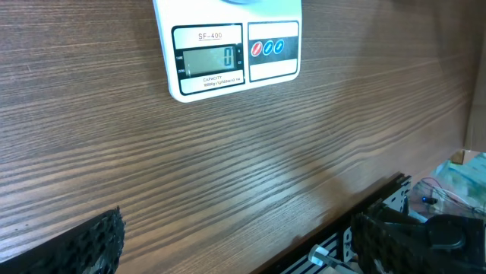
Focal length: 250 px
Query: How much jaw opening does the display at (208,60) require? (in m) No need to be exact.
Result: 0.02
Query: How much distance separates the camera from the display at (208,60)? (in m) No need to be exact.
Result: 0.21
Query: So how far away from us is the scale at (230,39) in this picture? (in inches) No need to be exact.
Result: 9
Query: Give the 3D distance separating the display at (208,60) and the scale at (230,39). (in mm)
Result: 29
